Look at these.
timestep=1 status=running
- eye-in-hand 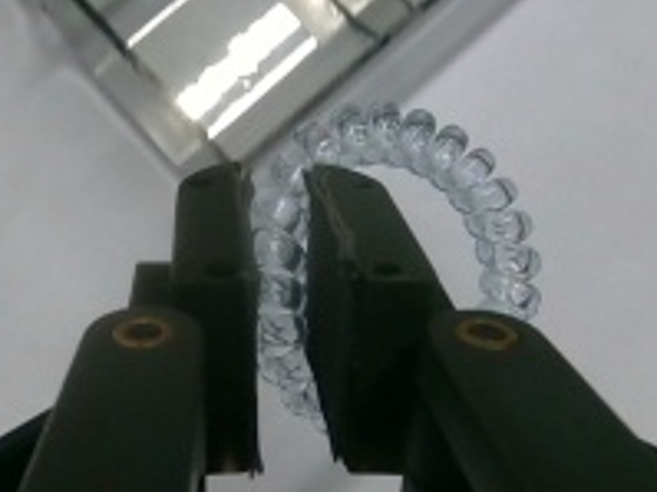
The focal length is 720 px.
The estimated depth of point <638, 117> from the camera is 212 millimeters.
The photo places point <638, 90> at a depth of 213 millimeters.
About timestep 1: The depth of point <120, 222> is 174 millimeters.
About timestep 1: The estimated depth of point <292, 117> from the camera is 187 millimeters.
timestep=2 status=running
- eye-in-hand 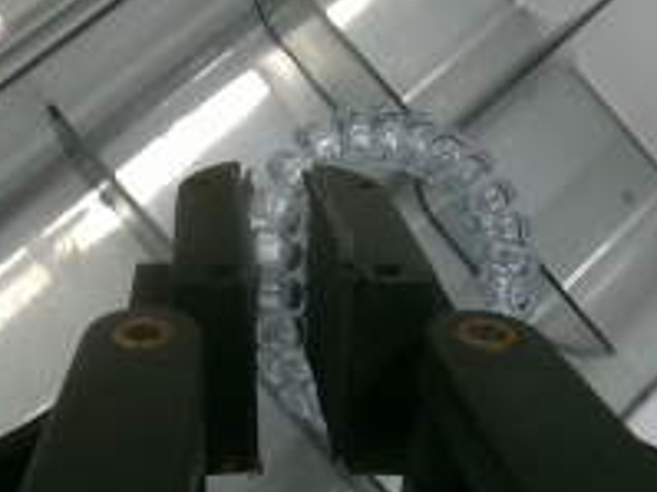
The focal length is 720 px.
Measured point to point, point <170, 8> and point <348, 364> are 123 millimeters apart.
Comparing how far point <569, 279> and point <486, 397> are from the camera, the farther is point <569, 279>.
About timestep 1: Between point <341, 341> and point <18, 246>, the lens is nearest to point <341, 341>.
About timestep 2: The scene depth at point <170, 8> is 177 millimeters.
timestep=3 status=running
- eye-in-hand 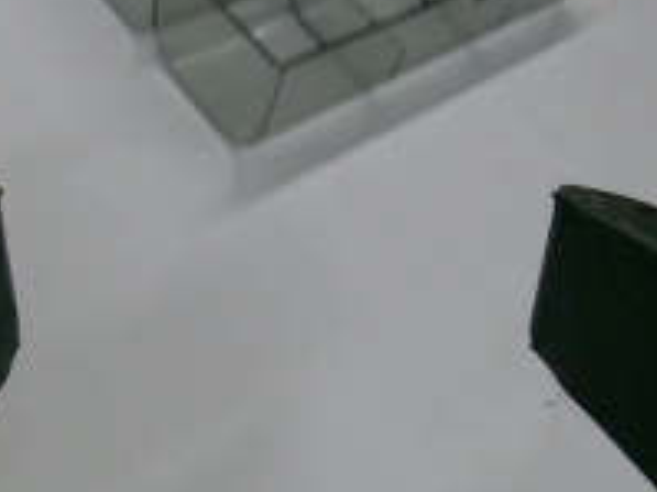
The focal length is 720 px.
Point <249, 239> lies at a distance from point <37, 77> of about 93 millimeters.
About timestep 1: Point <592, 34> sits 212 millimeters from the camera.
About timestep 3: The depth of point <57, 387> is 179 millimeters.
